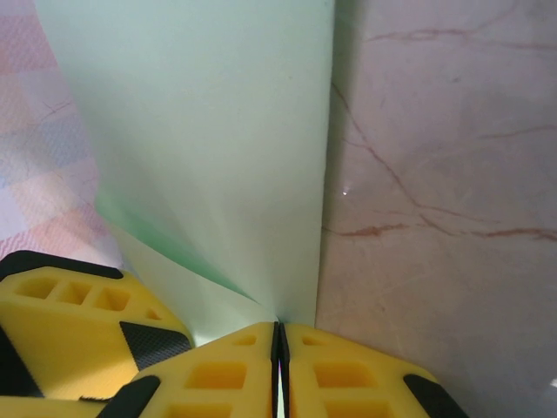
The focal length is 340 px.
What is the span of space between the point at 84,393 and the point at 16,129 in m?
0.130

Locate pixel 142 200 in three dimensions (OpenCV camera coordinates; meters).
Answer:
(-0.043, -0.003, 0.112)

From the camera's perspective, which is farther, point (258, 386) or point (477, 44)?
point (258, 386)

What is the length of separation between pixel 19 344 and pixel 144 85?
9.2cm

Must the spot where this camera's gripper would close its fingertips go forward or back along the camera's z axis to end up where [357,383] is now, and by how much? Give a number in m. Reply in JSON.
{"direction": "back", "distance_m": 0.023}

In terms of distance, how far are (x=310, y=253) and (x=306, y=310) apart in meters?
0.018

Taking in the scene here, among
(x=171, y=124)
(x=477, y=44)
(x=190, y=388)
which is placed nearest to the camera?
(x=477, y=44)

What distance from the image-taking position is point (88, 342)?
0.109 meters

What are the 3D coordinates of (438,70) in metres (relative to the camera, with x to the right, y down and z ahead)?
(0.021, -0.018, 0.043)

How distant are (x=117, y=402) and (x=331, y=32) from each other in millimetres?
67

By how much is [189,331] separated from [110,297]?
3.1cm

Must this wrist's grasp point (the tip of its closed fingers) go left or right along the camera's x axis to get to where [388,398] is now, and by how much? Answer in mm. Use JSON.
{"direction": "right", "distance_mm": 17}

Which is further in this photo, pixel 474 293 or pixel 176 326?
pixel 176 326

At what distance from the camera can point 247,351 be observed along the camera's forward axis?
0.072 metres

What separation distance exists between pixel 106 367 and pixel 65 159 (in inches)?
3.35

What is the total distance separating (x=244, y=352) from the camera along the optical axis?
7.2 cm

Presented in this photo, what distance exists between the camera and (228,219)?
0.084 meters

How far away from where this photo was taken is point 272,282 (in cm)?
8.5

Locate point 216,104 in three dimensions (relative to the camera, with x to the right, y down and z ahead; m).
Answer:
(-0.012, -0.021, 0.069)

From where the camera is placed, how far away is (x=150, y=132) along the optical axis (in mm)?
90

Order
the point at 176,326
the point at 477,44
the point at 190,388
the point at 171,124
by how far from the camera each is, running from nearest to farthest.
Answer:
the point at 477,44
the point at 190,388
the point at 171,124
the point at 176,326

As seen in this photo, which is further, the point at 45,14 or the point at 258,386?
the point at 45,14

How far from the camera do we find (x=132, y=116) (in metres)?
0.092

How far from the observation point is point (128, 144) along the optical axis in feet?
0.330

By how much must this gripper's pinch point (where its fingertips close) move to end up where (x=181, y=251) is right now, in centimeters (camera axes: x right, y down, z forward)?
(-3.1, -2.2, 1.6)

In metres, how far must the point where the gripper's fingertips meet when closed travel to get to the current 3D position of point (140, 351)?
0.051

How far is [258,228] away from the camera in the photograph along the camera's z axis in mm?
78
